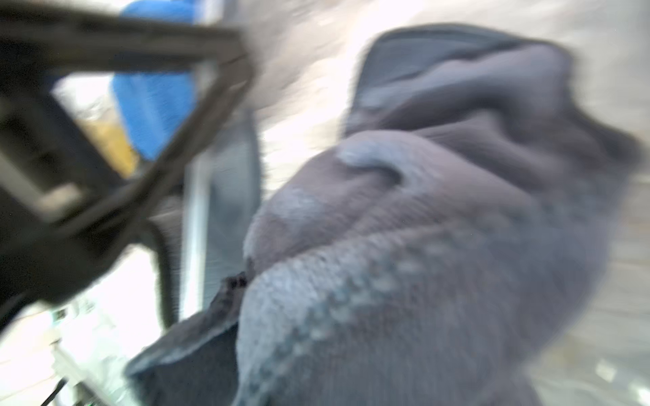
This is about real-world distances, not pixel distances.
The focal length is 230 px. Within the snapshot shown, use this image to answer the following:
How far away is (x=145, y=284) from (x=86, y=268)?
27.2cm

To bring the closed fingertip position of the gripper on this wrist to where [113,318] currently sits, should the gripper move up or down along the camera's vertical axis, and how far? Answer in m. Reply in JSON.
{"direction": "down", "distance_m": 0.111}

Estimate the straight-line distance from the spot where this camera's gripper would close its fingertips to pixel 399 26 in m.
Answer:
0.14

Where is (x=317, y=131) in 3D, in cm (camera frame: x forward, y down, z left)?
(14.6, -4.1, -0.4)

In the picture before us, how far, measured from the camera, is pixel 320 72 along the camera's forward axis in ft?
0.47

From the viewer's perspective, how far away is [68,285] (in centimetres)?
5.9

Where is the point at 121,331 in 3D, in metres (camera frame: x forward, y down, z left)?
(0.321, 0.173, 0.269)

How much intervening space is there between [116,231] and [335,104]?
120 mm

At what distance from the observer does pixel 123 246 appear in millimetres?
64

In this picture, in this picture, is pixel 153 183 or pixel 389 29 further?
pixel 389 29

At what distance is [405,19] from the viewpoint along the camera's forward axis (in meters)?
0.12

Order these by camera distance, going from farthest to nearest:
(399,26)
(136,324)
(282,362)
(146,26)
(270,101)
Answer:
(136,324), (270,101), (399,26), (146,26), (282,362)

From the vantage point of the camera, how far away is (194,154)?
72mm

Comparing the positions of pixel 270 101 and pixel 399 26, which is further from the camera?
pixel 270 101

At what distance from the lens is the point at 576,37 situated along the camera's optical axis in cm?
8.4

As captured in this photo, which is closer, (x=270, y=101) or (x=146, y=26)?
(x=146, y=26)

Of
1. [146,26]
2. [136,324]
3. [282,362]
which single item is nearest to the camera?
[282,362]

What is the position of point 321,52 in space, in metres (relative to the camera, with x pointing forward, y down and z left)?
(0.143, -0.086, -0.006)

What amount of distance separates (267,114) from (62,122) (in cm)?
12.2

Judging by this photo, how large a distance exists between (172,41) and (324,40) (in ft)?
0.32

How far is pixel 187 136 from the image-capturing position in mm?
71

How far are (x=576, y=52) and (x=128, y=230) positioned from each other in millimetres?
161

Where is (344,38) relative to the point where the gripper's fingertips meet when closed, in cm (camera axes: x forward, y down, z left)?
(3.9, -14.0, -1.9)

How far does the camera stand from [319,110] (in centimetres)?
14.4

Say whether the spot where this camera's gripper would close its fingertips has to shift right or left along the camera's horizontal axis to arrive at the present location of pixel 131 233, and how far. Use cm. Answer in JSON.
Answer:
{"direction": "left", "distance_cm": 5.1}

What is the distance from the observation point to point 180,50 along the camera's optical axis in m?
0.08

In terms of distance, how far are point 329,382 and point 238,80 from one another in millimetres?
88
